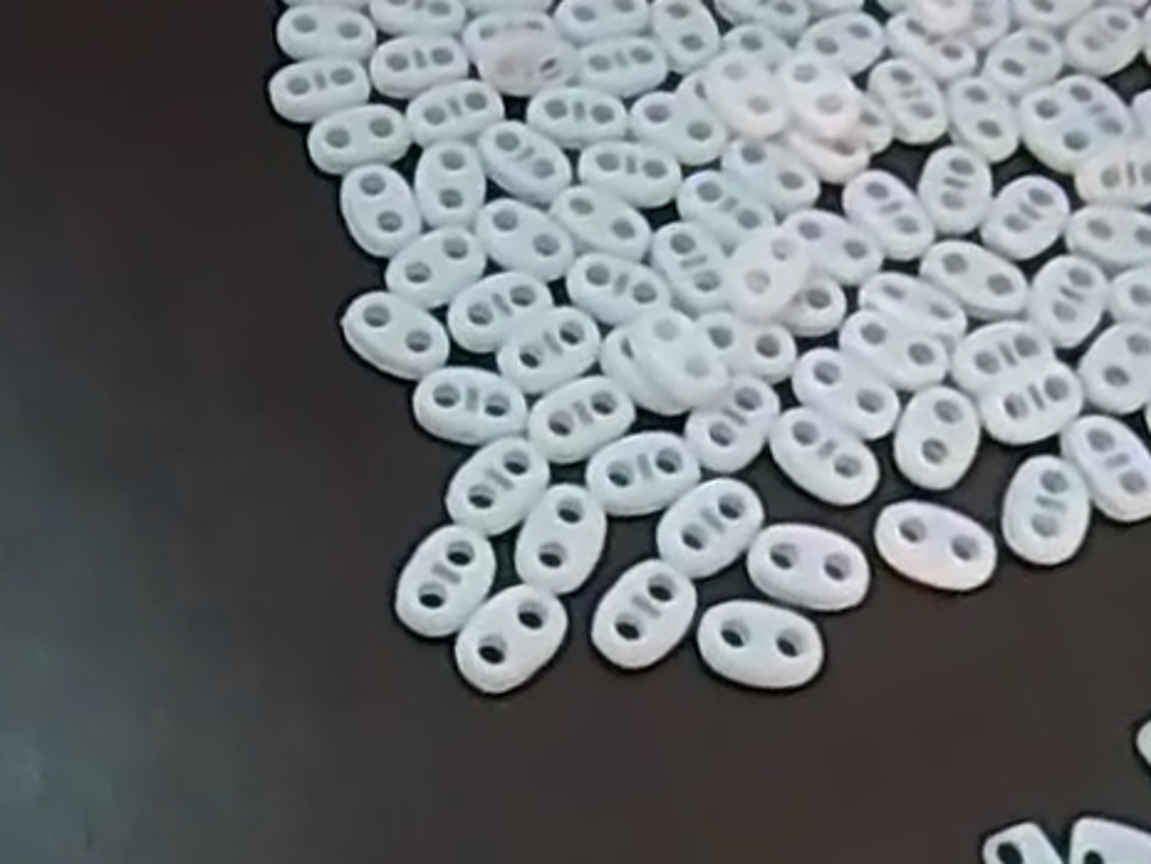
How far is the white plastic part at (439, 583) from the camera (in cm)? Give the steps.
Edges: (478, 533), (411, 632)
Actual size ~ 2.2 cm
Size in the image = sqrt((478 - 411)**2 + (632 - 533)**2) = 120 px
Focal length ~ 1680 px
Distance from the camera = focal length * actual size / size in the image = 1680 * 2.2 / 120 = 30.8 cm
